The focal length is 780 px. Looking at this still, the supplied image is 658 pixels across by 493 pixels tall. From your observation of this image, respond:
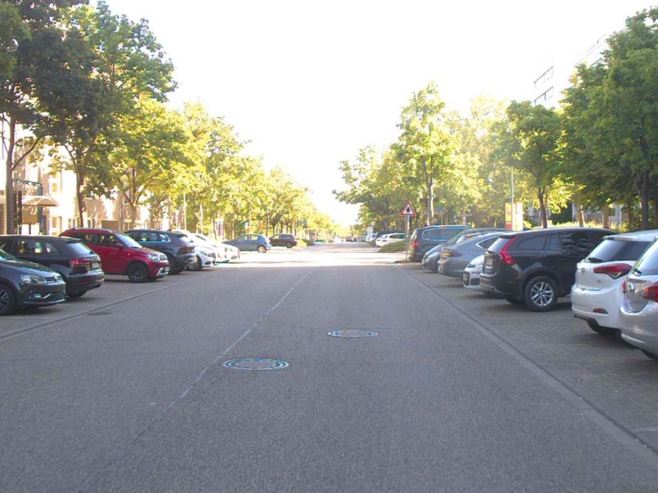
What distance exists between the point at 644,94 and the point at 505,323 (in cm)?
1357

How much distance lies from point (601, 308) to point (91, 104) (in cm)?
2260

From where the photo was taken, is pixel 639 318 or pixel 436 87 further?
pixel 436 87

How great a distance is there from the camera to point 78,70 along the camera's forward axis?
92.6ft

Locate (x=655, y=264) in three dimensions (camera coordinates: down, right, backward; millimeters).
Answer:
(200, 3708, -8724)

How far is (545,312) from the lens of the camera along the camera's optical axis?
1465 centimetres

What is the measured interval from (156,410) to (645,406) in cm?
429

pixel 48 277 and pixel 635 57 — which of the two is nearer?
pixel 48 277

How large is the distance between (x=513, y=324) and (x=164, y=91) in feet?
84.2

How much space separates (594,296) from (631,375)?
7.12ft

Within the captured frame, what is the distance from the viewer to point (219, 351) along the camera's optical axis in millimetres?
10161

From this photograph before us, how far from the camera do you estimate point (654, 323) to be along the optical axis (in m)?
7.79

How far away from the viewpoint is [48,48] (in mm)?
27103

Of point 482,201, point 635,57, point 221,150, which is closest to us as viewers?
point 635,57

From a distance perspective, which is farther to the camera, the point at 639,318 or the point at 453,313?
the point at 453,313

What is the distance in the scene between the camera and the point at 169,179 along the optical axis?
43812 mm

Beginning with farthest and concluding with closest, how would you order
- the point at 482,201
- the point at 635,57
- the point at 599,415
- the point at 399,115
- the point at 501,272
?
the point at 482,201 → the point at 399,115 → the point at 635,57 → the point at 501,272 → the point at 599,415

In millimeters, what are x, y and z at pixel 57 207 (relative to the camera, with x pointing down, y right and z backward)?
(-1915, -14102, -41281)

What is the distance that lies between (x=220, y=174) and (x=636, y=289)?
182 ft

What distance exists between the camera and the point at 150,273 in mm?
24837

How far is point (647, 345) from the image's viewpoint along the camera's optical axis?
7.95 m

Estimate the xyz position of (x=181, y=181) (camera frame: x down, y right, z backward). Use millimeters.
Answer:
(-3420, -8136, -43678)

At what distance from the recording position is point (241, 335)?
11.9 metres
